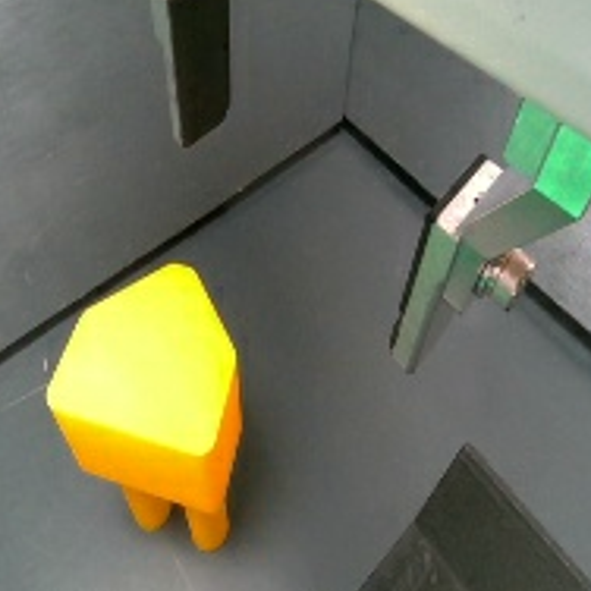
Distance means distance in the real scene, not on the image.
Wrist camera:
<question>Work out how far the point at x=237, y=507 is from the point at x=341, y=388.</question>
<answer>8.0 cm</answer>
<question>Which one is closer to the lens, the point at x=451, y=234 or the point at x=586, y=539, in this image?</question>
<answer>The point at x=451, y=234</answer>
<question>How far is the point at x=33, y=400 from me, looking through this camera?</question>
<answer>27.8 cm</answer>
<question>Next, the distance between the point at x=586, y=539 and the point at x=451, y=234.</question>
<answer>20.9 cm</answer>
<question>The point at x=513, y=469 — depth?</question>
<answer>27.0 cm</answer>
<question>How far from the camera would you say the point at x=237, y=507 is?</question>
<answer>25.3 cm</answer>
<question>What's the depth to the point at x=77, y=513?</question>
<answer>24.7 cm</answer>
